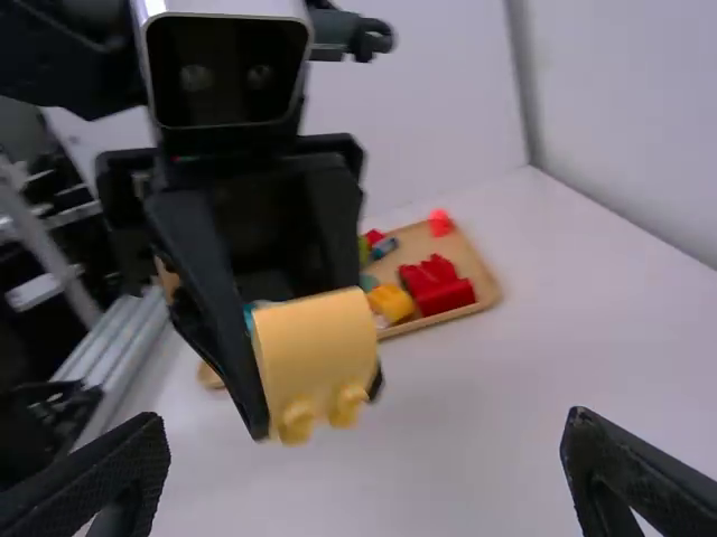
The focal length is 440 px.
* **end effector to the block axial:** 1 inch
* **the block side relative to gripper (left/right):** Left
